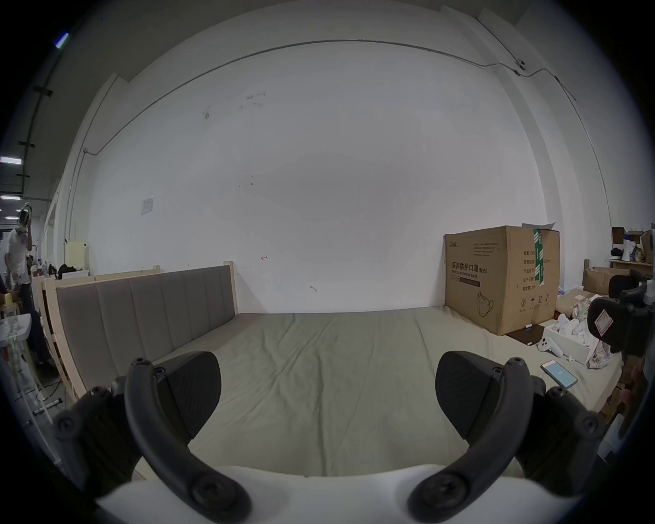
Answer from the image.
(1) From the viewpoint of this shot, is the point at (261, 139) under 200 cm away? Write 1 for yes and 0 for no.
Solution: 1
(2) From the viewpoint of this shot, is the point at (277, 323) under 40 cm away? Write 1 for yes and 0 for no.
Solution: 0
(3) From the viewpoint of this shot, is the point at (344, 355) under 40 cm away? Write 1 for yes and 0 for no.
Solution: 0
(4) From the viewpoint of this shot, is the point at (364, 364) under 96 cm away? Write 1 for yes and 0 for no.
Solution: 1
